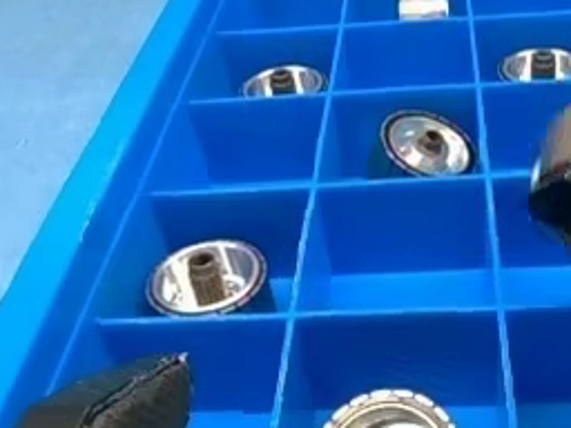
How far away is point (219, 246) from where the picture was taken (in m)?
0.251

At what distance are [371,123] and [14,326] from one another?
138 millimetres

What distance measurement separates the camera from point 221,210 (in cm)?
25.8

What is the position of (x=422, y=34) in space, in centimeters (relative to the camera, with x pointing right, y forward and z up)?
(5.0, 32.1, 6.5)

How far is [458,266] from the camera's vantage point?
0.262m

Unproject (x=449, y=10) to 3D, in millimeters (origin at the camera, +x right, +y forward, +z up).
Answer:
(68, 361, 84)

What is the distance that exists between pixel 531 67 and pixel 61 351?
194 millimetres

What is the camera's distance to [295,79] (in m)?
0.325

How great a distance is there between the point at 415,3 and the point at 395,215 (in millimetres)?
134

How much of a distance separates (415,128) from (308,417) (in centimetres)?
10.8

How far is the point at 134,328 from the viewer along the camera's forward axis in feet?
0.716

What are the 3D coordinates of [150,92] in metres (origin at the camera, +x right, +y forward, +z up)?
(-0.040, 0.272, 0.036)

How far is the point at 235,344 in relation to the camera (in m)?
0.218

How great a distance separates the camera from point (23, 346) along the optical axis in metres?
0.191

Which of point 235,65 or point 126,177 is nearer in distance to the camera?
point 126,177

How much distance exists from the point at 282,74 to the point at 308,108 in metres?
0.036

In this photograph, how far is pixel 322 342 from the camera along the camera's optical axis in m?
0.215

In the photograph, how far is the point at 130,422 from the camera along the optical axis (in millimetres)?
87

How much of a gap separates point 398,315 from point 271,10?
0.653 feet
